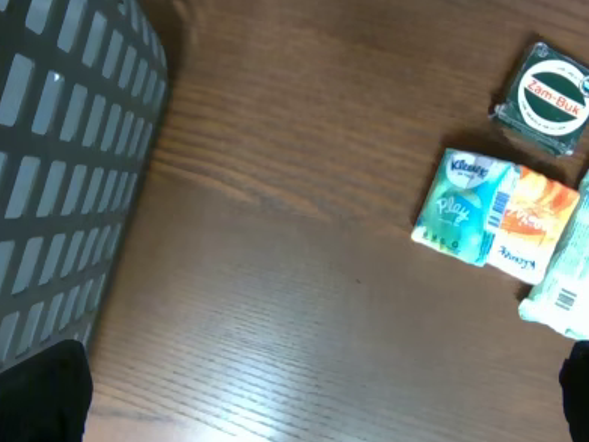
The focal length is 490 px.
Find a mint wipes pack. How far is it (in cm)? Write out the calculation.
Location: (473, 183)
Endpoints: (446, 254), (484, 155)
Size in the image = √((484 - 446)² + (254 - 155)²) = 106 px
Physical size ≈ 7.4 cm
Distance = focal length × physical size / size in the image = 490 × 7.4 / 106 = 34.2 cm
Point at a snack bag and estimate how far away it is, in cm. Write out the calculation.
Location: (544, 201)
Endpoints: (509, 271), (551, 179)
Size in the image = √((551 - 509)² + (271 - 179)²) = 101 px
Physical size ≈ 7.3 cm
Distance = focal length × physical size / size in the image = 490 × 7.3 / 101 = 35.4 cm
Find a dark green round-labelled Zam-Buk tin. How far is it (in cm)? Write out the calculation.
Location: (556, 89)
Endpoints: (529, 137), (574, 61)
Size in the image = √((574 - 529)² + (137 - 61)²) = 88 px
Physical size ≈ 6.6 cm
Distance = focal length × physical size / size in the image = 490 × 6.6 / 88 = 36.8 cm
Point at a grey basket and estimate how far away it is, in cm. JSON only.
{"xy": [11, 142], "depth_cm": 18.9}
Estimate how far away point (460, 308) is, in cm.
37.7
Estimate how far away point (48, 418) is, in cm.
8.6
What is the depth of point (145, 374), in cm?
37.9
